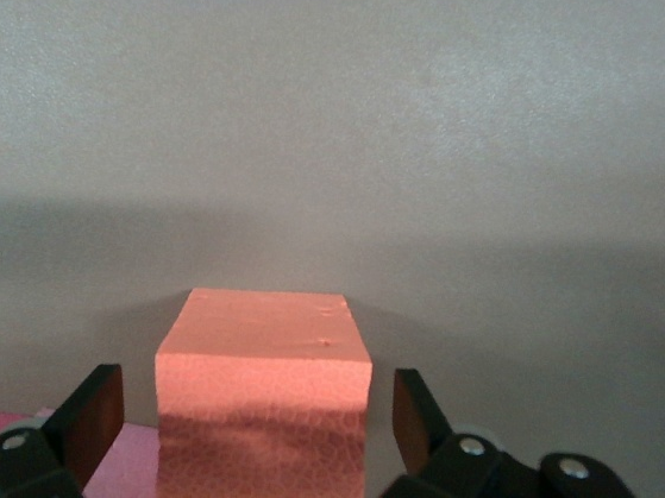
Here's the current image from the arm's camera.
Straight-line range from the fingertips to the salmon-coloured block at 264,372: 4.4 cm.
